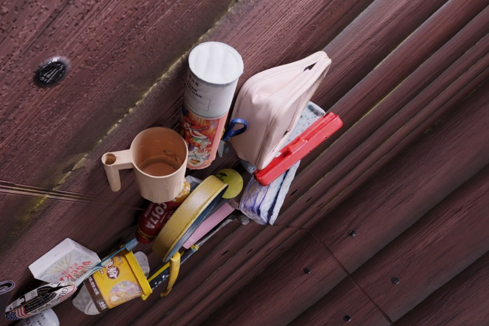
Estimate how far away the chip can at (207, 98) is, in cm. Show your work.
Edge pixels: (218, 41), (202, 169)
True size across the view ≈ 18.7 cm
Size in pixels = sqrt((218 - 202)^2 + (169 - 41)^2) = 129 px
Focal length ≈ 490 px
Distance from the camera = focal length * true size / size in pixels = 490 * 18.7 / 129 = 71.0 cm
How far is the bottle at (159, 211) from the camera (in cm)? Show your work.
Edge pixels: (186, 179), (138, 242)
True size across the view ≈ 15.1 cm
Size in pixels = sqrt((186 - 138)^2 + (242 - 179)^2) = 79 px
Distance from the camera = focal length * true size / size in pixels = 490 * 15.1 / 79 = 93.7 cm
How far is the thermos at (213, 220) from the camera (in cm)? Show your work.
Edge pixels: (182, 245), (235, 202)
True size across the view ≈ 16.0 cm
Size in pixels = sqrt((235 - 182)^2 + (245 - 202)^2) = 68 px
Distance from the camera = focal length * true size / size in pixels = 490 * 16.0 / 68 = 115.3 cm
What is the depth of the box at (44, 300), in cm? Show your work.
Edge pixels: (4, 315), (75, 284)
True size across the view ≈ 14.1 cm
Size in pixels = sqrt((75 - 4)^2 + (315 - 284)^2) = 77 px
Distance from the camera = focal length * true size / size in pixels = 490 * 14.1 / 77 = 89.7 cm
